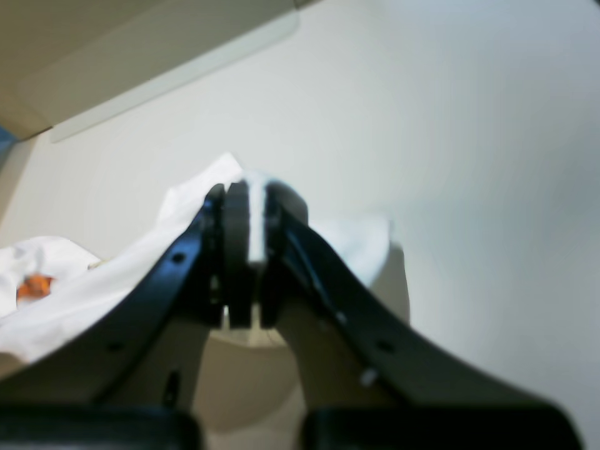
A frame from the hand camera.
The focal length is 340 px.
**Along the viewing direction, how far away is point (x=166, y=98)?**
22.1 inches.

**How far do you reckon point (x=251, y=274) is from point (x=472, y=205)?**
10.9 inches.

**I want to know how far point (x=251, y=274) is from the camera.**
3.7 inches.

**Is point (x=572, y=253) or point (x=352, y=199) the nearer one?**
Point (x=572, y=253).

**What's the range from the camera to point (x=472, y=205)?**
12.4 inches.

